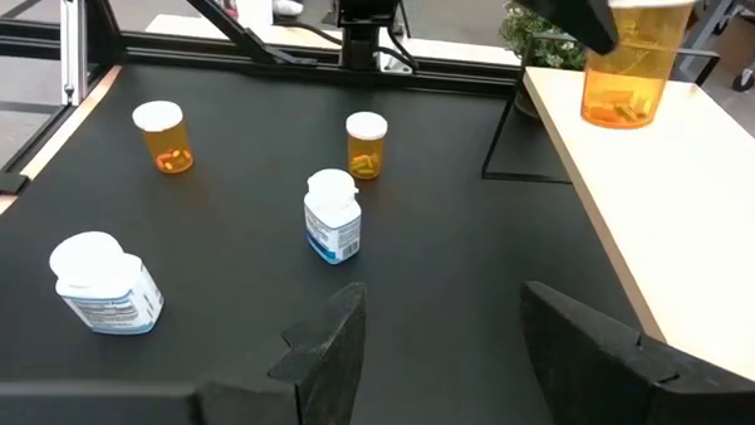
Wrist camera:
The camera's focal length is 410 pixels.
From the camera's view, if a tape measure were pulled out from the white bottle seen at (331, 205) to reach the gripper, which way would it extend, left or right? right
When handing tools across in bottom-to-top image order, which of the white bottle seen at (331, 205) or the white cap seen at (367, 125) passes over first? the white bottle
